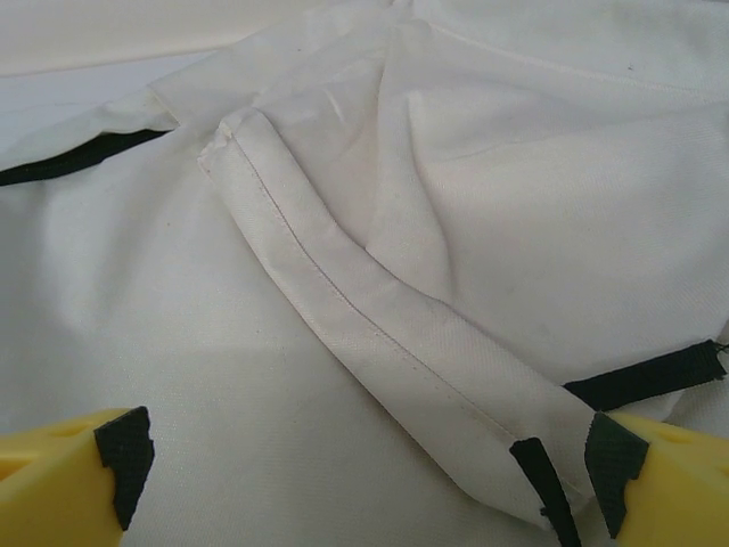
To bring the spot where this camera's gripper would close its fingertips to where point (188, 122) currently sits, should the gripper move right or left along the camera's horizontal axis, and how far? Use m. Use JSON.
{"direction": "left", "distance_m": 0.103}

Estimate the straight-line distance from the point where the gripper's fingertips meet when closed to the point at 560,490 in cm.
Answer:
6.8

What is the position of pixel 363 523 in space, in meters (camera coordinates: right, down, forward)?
(0.001, 0.079, 0.140)

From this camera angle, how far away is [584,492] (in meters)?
0.126

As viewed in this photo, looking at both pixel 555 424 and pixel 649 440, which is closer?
pixel 649 440

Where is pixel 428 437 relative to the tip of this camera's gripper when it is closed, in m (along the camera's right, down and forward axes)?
(0.020, 0.019, 0.051)

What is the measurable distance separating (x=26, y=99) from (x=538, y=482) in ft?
1.537

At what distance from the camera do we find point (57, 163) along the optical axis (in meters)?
0.232

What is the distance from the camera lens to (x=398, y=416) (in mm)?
150

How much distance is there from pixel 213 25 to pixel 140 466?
429 mm

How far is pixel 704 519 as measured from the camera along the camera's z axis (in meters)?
0.064

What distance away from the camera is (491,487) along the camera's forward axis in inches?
5.18

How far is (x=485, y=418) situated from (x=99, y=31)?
1.598 feet

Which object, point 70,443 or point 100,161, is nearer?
point 70,443

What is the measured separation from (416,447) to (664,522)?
0.089 meters

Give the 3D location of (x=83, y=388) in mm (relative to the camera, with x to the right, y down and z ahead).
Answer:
(-111, 47, 177)

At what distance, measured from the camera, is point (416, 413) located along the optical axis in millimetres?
147

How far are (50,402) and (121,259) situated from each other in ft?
0.217

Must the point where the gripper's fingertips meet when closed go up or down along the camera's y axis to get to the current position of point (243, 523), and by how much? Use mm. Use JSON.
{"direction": "down", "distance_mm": 48}

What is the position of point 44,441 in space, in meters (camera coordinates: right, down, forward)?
(-0.054, 0.029, 0.075)

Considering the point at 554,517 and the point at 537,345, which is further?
the point at 537,345

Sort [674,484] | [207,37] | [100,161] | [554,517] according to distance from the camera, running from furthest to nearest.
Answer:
[207,37] > [100,161] > [554,517] > [674,484]

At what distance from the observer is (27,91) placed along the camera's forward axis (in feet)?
1.275

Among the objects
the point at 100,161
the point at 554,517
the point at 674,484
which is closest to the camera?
the point at 674,484

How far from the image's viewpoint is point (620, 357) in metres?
0.158

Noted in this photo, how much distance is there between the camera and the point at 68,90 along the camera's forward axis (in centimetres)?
37.6

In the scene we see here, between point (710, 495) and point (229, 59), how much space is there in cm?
32.4
